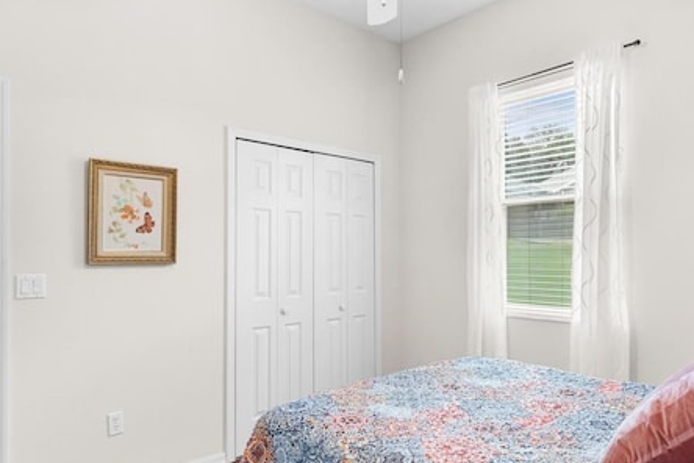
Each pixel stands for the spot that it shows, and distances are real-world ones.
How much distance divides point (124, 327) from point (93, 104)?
119 cm

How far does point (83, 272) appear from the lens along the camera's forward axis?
8.72ft

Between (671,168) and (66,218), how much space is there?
10.3 ft

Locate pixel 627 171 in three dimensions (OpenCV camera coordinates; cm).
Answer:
(156, -33, 266)

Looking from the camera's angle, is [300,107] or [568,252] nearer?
[568,252]

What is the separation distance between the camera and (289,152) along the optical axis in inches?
137

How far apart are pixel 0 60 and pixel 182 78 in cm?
85

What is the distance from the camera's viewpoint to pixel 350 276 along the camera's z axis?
148 inches

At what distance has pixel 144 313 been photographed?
2.83 m

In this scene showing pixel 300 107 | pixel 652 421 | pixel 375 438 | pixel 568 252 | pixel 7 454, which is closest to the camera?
pixel 652 421

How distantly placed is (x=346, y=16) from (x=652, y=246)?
2.62 metres

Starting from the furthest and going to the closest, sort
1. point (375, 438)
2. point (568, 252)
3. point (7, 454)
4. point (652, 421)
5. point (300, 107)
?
point (300, 107), point (568, 252), point (7, 454), point (375, 438), point (652, 421)

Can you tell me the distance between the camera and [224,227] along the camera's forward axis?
314cm

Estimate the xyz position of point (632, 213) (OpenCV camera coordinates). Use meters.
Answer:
(1.58, -0.10, 2.63)

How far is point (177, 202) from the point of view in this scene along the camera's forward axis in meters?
2.97

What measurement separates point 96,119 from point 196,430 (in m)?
1.83

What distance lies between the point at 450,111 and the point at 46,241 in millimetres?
2705

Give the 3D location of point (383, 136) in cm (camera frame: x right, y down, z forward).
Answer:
(31, -75, 403)

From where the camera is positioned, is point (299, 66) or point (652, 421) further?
point (299, 66)

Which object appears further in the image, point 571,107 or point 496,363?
point 571,107

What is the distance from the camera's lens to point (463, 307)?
11.6 ft

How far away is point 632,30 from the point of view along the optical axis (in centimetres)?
272

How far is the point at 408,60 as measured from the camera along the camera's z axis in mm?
4115
